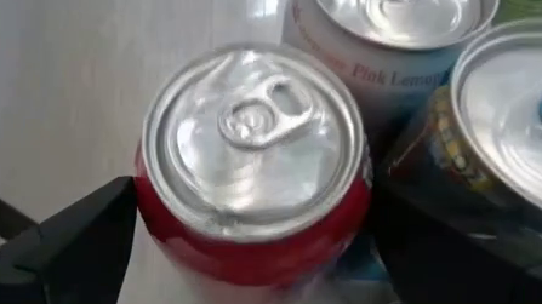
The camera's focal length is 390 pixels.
Input: How far do the arm's fingertips sit from the white can near column 391, row 5?
Output: approximately 0.073 m
Input: Give the sideways, vertical and forward/back distances from the fingertips to the upright red can near column 250, row 177.
Output: left by 0.002 m, up by 0.016 m, back by 0.017 m
